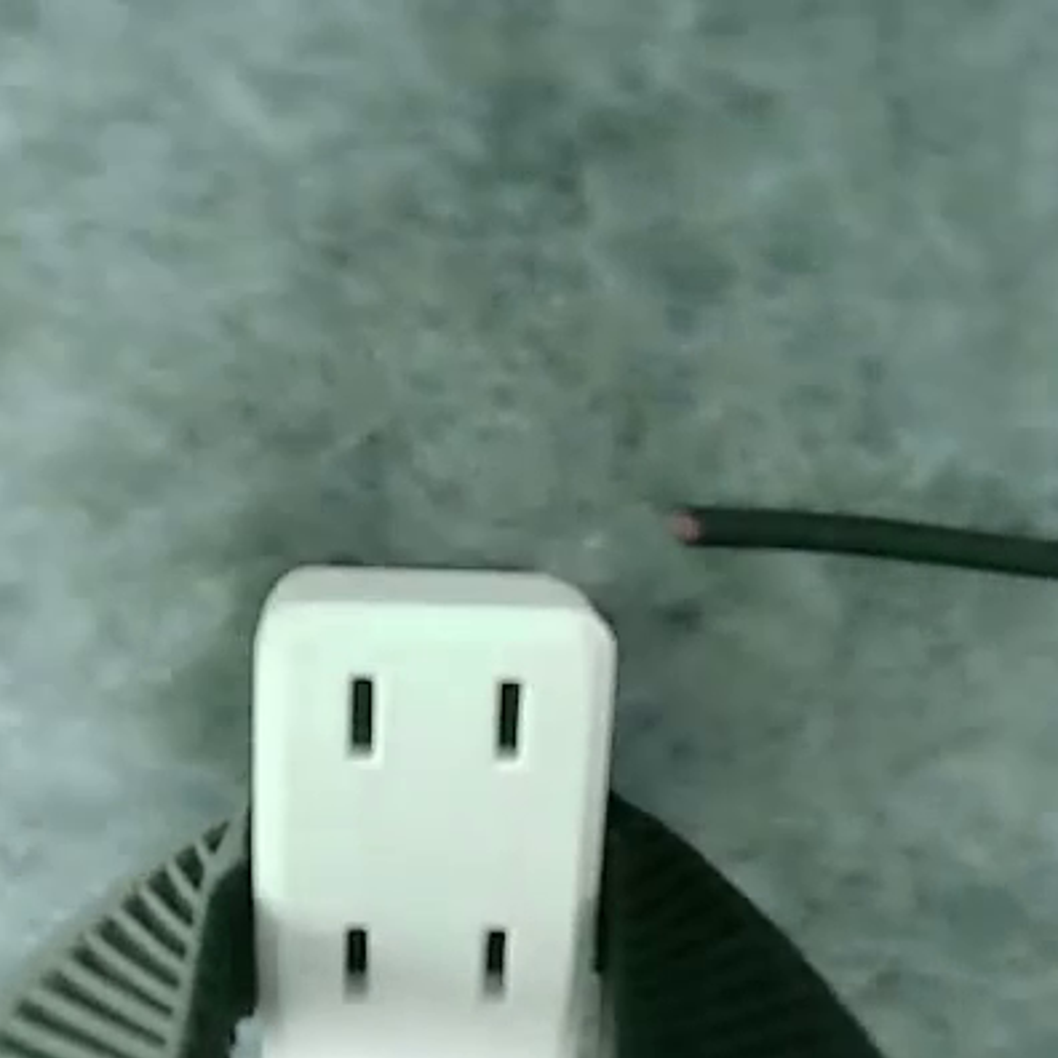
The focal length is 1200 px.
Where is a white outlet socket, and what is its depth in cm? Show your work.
Location: (428, 832)
Edges: (253, 866), (600, 876)
Size in the image = √((600 - 253)² + (876 - 866)²) = 347 px
Actual size ≈ 3.0 cm
Distance from the camera = focal length · actual size / size in the image = 1200 · 3.0 / 347 = 10.4 cm
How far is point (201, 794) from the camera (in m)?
0.12
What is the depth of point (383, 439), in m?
0.11
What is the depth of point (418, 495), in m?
0.11
